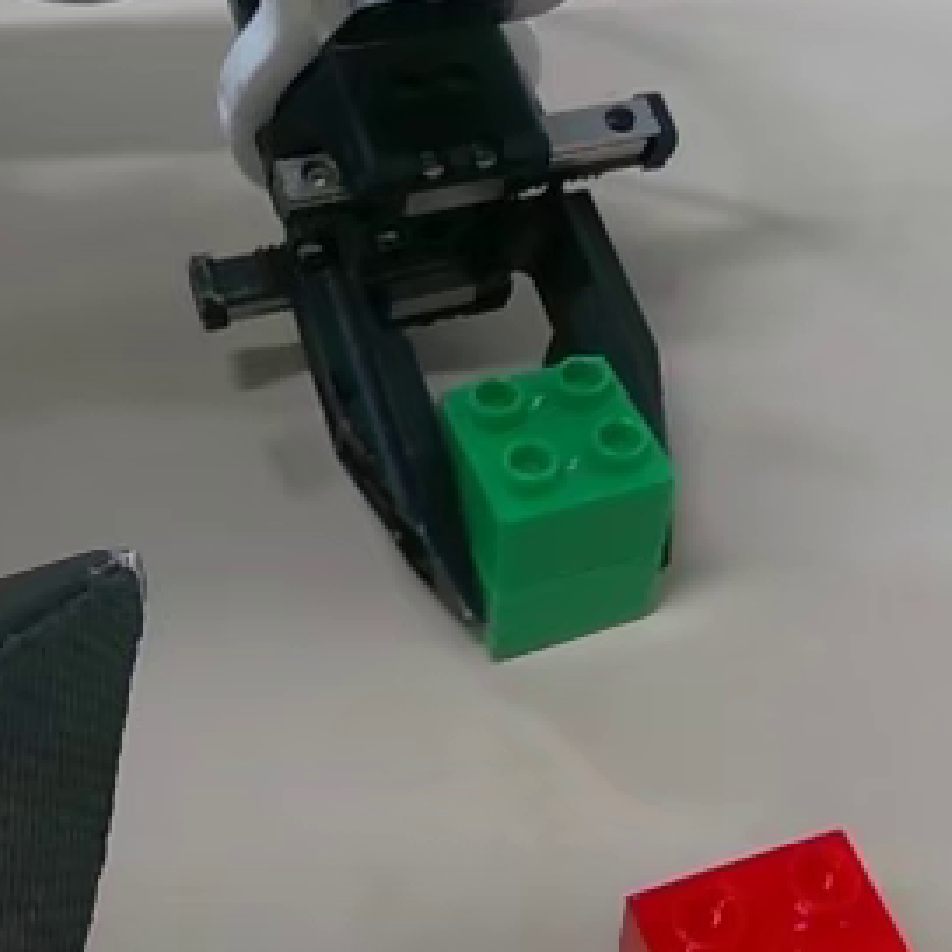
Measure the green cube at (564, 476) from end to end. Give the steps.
Actual size ~ 4.3 cm
Endpoints: (542, 372), (597, 625)
Size in pixels = sqrt((597 - 542)**2 + (625 - 372)**2) = 259 px
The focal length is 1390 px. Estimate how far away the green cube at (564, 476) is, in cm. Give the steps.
Depth = focal length * actual size / size in pixels = 1390 * 4.3 / 259 = 23.1 cm
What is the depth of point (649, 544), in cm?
22.1
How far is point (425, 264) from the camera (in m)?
0.26
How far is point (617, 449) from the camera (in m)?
0.21
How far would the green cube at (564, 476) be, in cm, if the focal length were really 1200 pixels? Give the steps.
Depth = focal length * actual size / size in pixels = 1200 * 4.3 / 259 = 19.9 cm
